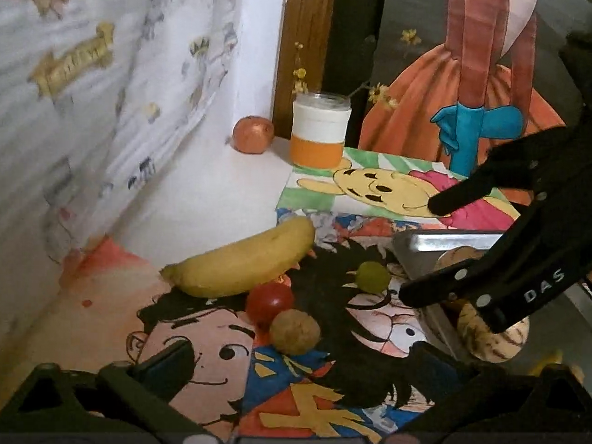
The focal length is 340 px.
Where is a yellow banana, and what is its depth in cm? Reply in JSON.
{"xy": [234, 268], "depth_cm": 22.8}
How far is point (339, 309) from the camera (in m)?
0.242
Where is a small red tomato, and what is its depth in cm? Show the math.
Position in the image: (268, 300)
Edge pixels: (249, 317), (287, 286)
Span in pixels = √((287 − 249)² + (317 − 286)²) = 49 px
Physical span ≈ 3.1 cm
Depth = focal length × physical span / span in pixels = 340 × 3.1 / 49 = 21.5 cm
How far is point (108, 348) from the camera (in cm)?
18.0
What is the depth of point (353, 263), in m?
0.295
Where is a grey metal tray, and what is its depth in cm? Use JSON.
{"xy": [571, 325], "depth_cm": 24.3}
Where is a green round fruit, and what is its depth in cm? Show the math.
Position in the image: (373, 277)
Edge pixels: (356, 273), (390, 282)
Span in pixels = √((390 − 356)² + (282 − 273)²) = 35 px
Physical span ≈ 2.8 cm
Depth = focal length × physical span / span in pixels = 340 × 2.8 / 35 = 27.2 cm
